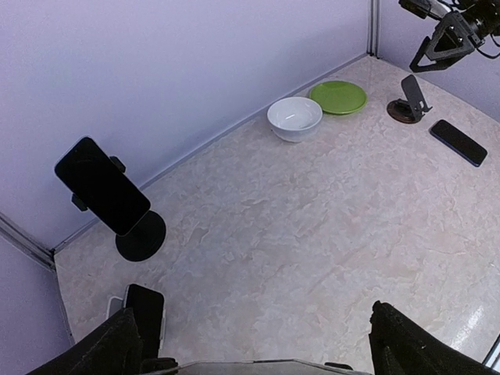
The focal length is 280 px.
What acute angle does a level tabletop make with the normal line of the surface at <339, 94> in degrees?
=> 85°
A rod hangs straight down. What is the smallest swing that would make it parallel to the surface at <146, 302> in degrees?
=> 22°
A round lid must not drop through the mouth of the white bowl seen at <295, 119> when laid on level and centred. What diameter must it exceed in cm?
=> 11.0 centimetres
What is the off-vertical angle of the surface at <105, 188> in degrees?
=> 21°
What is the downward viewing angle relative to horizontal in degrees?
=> 50°
